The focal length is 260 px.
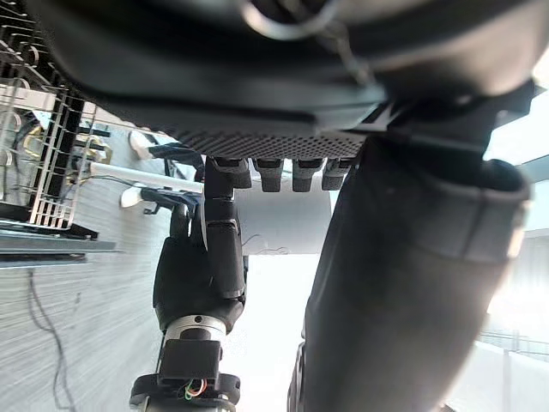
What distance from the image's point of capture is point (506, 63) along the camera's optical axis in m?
0.042

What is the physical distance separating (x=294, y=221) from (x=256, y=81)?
5.25 inches

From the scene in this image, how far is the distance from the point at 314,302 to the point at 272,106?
0.165ft

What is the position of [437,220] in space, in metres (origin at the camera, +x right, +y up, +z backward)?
(0.028, 0.000, -0.048)

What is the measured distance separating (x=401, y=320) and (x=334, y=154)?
0.160 feet

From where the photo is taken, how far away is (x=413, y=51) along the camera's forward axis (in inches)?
1.55

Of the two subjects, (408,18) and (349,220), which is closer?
(408,18)

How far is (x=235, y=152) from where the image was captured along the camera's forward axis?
0.083 metres

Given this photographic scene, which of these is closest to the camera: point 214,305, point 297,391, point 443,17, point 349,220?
point 443,17

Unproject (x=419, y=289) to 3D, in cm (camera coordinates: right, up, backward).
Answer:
(2.6, -1.4, -5.1)

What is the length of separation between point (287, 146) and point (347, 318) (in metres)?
0.048

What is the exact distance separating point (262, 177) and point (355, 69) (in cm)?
8.5

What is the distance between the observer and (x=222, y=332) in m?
0.221

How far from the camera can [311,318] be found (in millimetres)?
71

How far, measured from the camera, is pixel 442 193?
0.046m

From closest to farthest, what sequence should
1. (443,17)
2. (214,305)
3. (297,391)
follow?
(443,17) < (297,391) < (214,305)

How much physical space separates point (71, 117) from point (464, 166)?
29.94 inches

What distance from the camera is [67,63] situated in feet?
0.144

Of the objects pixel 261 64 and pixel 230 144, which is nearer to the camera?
pixel 261 64

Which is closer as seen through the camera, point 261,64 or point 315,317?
point 261,64

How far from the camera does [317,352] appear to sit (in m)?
0.066

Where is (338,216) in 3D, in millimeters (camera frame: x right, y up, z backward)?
(13, 1, -63)

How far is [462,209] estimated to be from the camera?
4.6 cm
